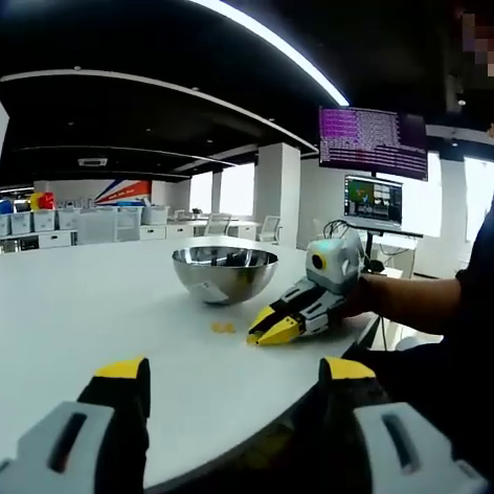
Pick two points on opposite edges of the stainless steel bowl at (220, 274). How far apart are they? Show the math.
Actual size ≈ 15.8 cm
Edges: (177, 275), (272, 275)
Size in the image = 272 − 177 = 95 px
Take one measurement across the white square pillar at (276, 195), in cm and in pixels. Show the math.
Actual size ≈ 105.0 cm
Edges: (254, 195), (299, 195)
Size in the image = 299 − 254 = 45 px
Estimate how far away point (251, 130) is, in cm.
405.9
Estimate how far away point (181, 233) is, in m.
2.86
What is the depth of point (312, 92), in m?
2.46
